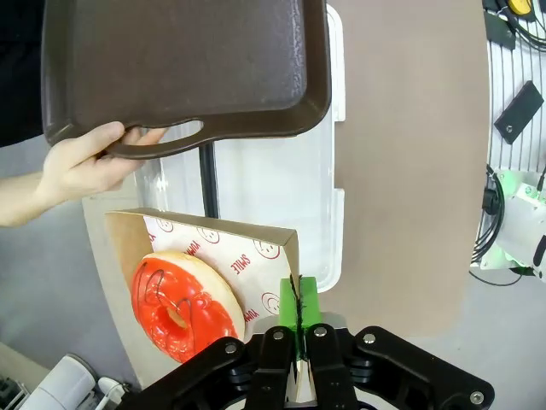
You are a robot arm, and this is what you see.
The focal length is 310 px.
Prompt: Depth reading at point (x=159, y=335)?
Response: Point (x=159, y=335) sits about 17.2 centimeters away.

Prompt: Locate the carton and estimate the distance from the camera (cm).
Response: (x=256, y=243), 15.4 centimeters

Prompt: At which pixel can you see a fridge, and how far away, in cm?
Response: I can't find the fridge in this picture.

